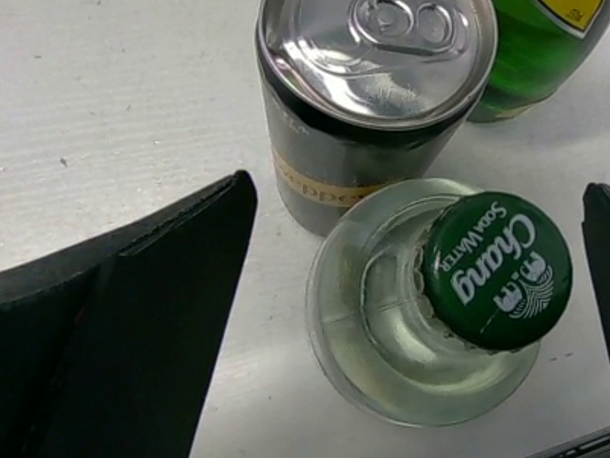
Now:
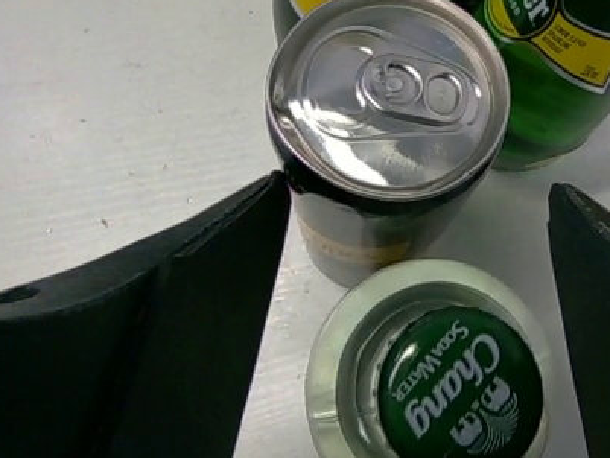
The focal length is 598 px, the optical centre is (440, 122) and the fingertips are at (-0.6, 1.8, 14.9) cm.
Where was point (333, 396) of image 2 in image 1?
[346, 298]
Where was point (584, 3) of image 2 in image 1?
out of view
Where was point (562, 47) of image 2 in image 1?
out of view
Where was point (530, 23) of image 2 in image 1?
out of view
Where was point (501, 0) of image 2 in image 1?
out of view
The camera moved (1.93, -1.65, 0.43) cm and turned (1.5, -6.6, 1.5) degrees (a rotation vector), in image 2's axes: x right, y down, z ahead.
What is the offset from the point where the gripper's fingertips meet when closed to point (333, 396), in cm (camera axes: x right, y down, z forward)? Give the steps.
In image 1: (346, 298)
Lens distortion: small
Without the rotation = (346, 298) rotated by (-1.5, 6.6, -1.5) degrees = (420, 315)
Parallax in x = 420 - 333 = 87 px
Pixels from centre = 420 - 440 = -20 px
Depth = (focal length * move right - pixels from centre * move ahead) / parallax = (598 * 1.93 - (-20) * 0.43) / 87 = (1154.14 - (-8.6)) / 87 = 1162.74 / 87 = 13.4 cm
Right of the camera = (x - centre x) * depth / focal length = (333 - 440) * 13.4 / 598 = -2.4 cm
Down from the camera = (y - centre y) * depth / focal length = (396 - 122) * 13.4 / 598 = 6.1 cm
Offset = (right, down, depth) - fingertips = (-2.4, 6.1, 13.4) - (-0.6, 1.8, 14.9) = (-1.8, 4.3, -1.5) cm
Between the fingers? maybe
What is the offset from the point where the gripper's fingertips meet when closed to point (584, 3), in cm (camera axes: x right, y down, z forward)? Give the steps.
In image 1: out of view, so can't triangulate
Estimated depth ~ 17.3 cm
Right of the camera = (x - centre x) * depth / focal length = (584 - 440) * 17.3 / 598 = 4.2 cm
Down from the camera = (y - centre y) * depth / focal length = (3 - 122) * 17.3 / 598 = -3.4 cm
Offset = (right, down, depth) - fingertips = (4.2, -3.4, 17.3) - (-0.6, 1.8, 14.9) = (4.8, -5.2, 2.4) cm
Between the fingers? no
